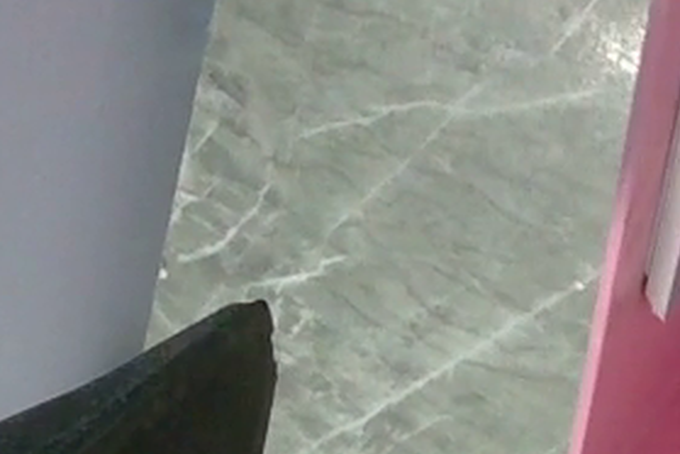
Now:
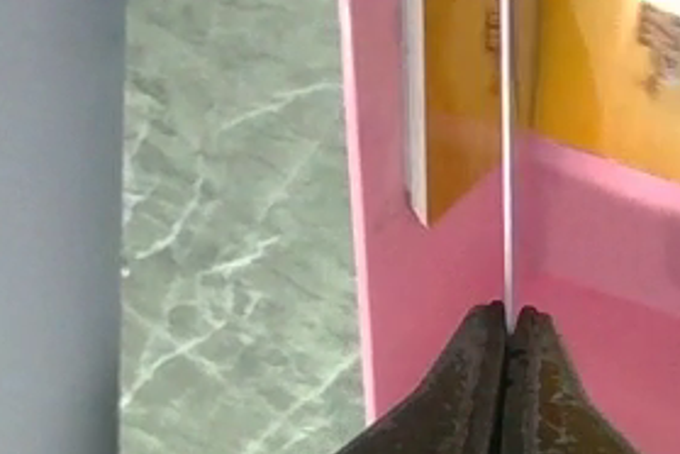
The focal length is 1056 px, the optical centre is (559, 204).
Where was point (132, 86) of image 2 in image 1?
[208, 80]
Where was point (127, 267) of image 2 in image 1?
[167, 269]
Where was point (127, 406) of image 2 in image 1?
hidden
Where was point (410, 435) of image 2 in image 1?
on the gripper
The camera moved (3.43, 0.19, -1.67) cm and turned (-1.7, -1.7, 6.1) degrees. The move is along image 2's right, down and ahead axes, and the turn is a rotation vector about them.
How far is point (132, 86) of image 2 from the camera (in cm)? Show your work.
Same point in image 1: (208, 80)
Lens distortion: small
Without the rotation = (208, 80) rotated by (1.7, 1.7, -6.1) degrees = (229, 86)
Disparity in x = 229 - 132 = 97 px
Pixels from centre = 229 - 559 = -330 px
Depth = (focal length * move right - pixels from centre * move ahead) / disparity = (1056 * 3.43 - (-330) * (-1.67)) / 97 = (3622.08 - 551.1) / 97 = 3070.98 / 97 = 31.7 cm
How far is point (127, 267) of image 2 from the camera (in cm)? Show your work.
Same point in image 1: (167, 269)
Lens distortion: small
Without the rotation = (167, 269) rotated by (1.7, 1.7, -6.1) degrees = (210, 276)
Disparity in x = 210 - 127 = 83 px
Pixels from centre = 210 - 559 = -349 px
Depth = (focal length * move right - pixels from centre * move ahead) / disparity = (1056 * 3.43 - (-349) * (-1.67)) / 83 = (3622.08 - 582.83) / 83 = 3039.25 / 83 = 36.6 cm
